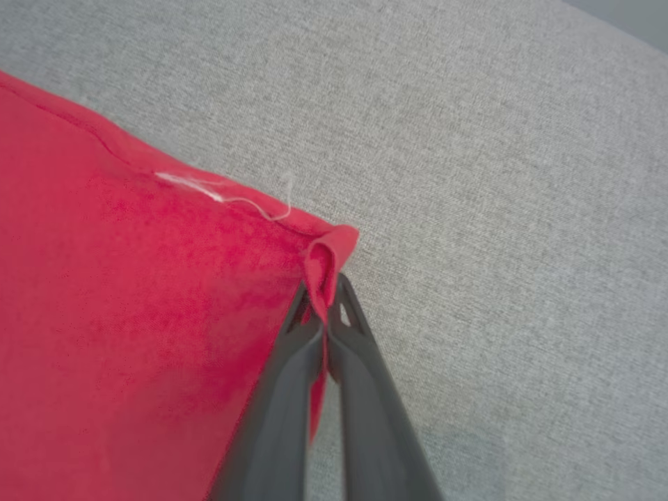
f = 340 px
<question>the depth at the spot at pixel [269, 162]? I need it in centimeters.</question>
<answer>roughly 14.5 centimeters</answer>
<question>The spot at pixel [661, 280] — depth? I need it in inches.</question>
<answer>roughly 6.5 inches</answer>
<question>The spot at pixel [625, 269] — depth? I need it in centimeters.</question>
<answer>roughly 16.3 centimeters</answer>
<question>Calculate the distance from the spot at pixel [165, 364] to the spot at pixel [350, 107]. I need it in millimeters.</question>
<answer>roughly 133 millimeters</answer>
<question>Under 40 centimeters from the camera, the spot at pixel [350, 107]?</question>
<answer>yes</answer>
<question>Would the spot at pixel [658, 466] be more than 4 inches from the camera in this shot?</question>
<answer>yes</answer>
